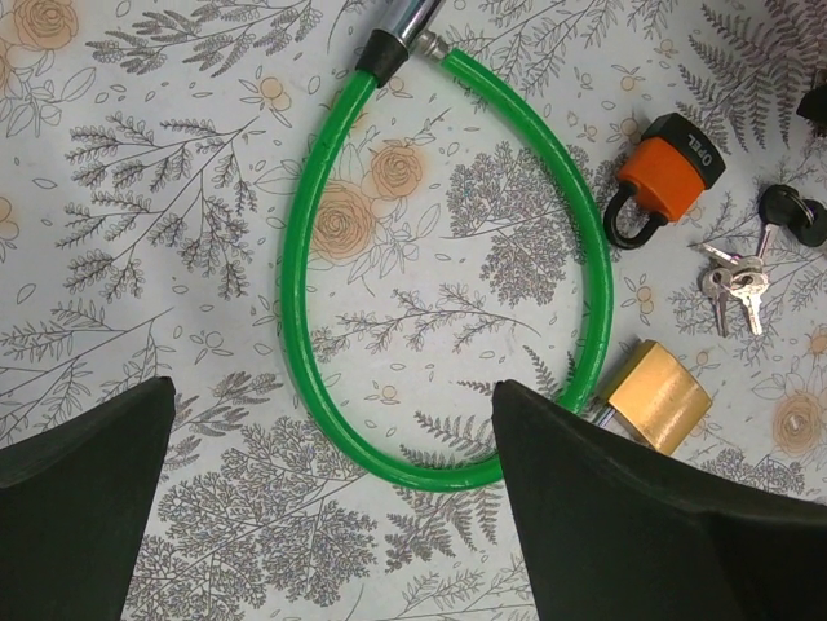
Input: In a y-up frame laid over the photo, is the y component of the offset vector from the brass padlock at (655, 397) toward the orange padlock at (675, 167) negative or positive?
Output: positive
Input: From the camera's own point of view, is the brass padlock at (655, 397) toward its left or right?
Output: right
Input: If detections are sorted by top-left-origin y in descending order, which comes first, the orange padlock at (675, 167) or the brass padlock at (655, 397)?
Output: the brass padlock
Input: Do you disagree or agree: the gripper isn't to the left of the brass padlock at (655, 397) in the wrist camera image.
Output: disagree
